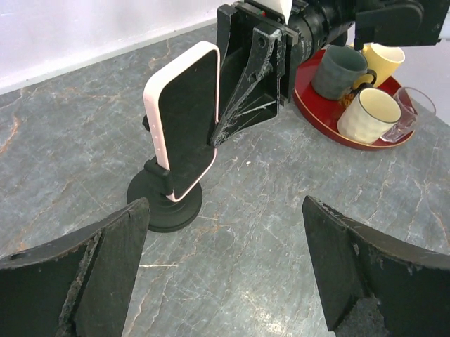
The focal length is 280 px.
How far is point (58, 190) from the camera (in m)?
0.396
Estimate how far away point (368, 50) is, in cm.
58.1
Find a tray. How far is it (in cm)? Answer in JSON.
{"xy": [322, 112], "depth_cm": 59.2}
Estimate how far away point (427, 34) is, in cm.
25.1
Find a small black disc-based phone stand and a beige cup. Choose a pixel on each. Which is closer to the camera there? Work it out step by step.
Small black disc-based phone stand: at (152, 184), depth ≈ 25.7 cm
Beige cup: at (374, 111), depth ≈ 50.2 cm
Depths: 25.7 < 50.2
Closer to the camera: small black disc-based phone stand
